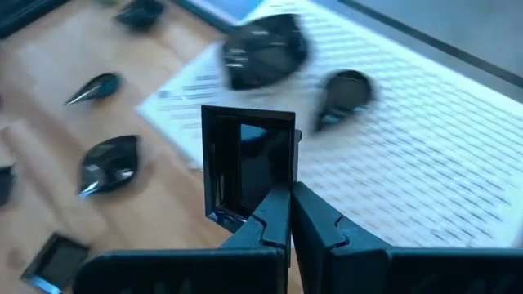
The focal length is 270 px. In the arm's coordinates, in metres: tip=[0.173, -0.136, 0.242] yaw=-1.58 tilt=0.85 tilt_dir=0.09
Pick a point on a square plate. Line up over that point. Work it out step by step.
Square plate: at (248, 167)
Going straight down, the gripper lands at: (294, 235)
Gap right in the picture: about -0.020 m
Gap up in the picture: about 0.016 m
Picture right, in the arm's axes = (cos(yaw), sin(yaw)) = (cos(-1.58), sin(-1.58)) = (-0.009, -1.000)
Picture up, in the arm's axes = (-sin(yaw), cos(yaw)) = (1.000, -0.009)
Move = gap right * picture right + gap up * picture up = -0.020 * (-0.009, -1.000) + 0.016 * (1.000, -0.009) = (0.016, 0.020) m
Target = tip + move = (0.173, -0.136) + (0.016, 0.020) = (0.189, -0.116) m
Length of the move = sqrt(0.016^2 + 0.020^2) = 0.026 m
Lined up already (within 0.02 m)? 0.026 >= 0.02, so no
